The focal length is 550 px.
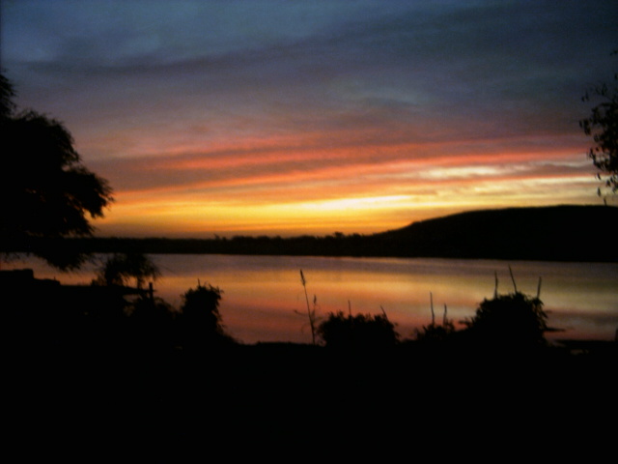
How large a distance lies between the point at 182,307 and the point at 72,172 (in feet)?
41.1

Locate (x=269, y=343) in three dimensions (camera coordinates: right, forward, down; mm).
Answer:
(-1261, 17812, 3596)

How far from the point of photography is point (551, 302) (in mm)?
46562

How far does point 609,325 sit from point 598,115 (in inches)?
1018

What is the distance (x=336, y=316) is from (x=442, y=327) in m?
2.68

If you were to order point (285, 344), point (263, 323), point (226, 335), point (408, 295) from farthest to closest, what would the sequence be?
point (408, 295) → point (263, 323) → point (226, 335) → point (285, 344)

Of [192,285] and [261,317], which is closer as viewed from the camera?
[261,317]

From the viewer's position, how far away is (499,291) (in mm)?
58125

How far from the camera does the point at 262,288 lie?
67000 mm

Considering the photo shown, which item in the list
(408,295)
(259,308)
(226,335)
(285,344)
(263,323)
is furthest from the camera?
(408,295)

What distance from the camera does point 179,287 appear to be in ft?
201

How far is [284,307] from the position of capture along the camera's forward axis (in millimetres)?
48750

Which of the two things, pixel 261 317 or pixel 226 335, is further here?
pixel 261 317

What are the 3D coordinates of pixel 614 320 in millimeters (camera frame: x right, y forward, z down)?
(20367, 36812, 5888)

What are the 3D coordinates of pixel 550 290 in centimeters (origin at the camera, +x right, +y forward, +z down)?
(2437, 5566, 589)

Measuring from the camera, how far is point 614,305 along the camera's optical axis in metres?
43.5

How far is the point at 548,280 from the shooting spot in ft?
217

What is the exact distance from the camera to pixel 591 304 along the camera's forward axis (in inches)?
1750

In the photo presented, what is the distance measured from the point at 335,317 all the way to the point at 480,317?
3571mm

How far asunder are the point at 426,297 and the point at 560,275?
28146 mm

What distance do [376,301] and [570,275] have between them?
33.3 meters

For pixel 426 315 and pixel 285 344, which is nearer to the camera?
pixel 285 344

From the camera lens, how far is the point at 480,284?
63875mm
